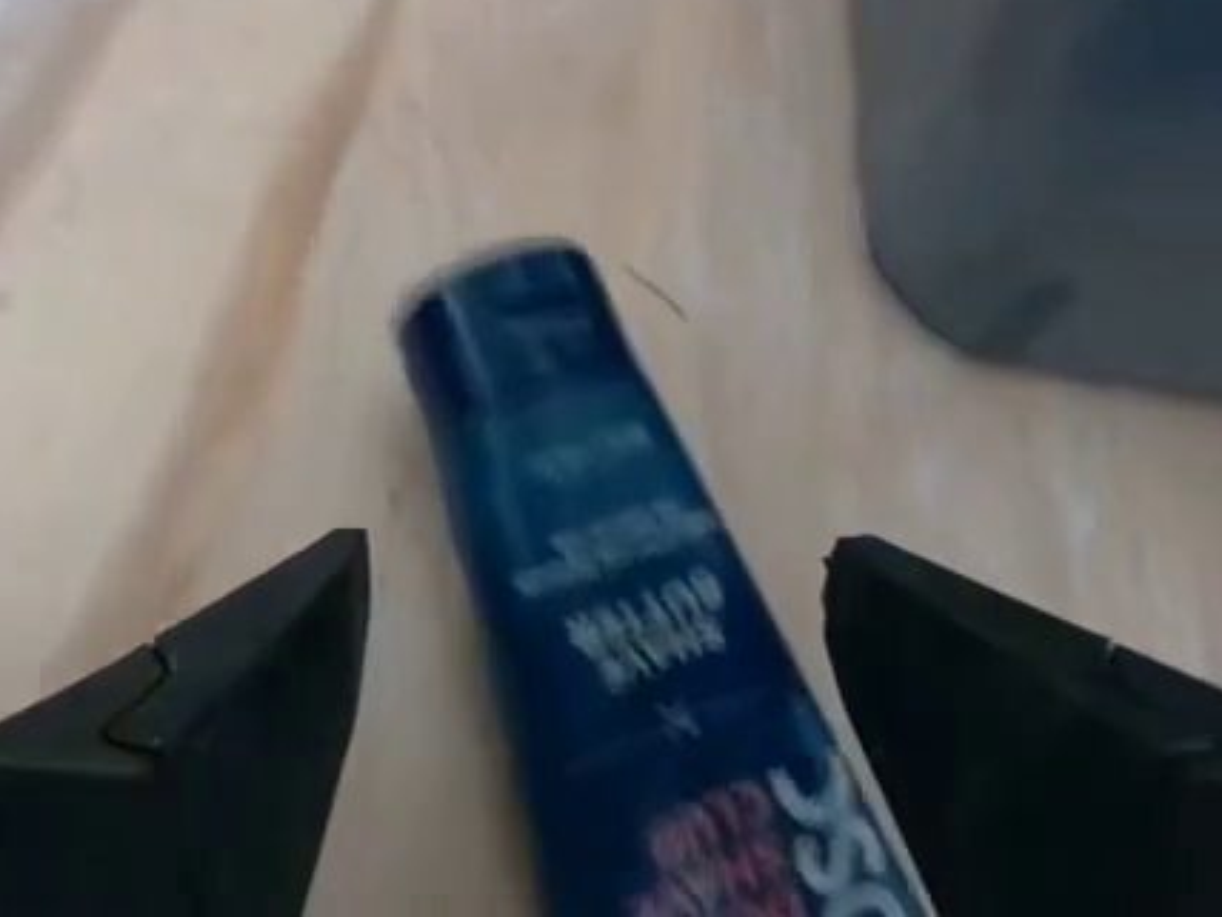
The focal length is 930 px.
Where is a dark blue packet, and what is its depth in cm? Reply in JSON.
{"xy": [589, 589], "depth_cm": 10.4}
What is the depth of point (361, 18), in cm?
17.3
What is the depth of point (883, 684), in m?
0.091
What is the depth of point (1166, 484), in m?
0.141
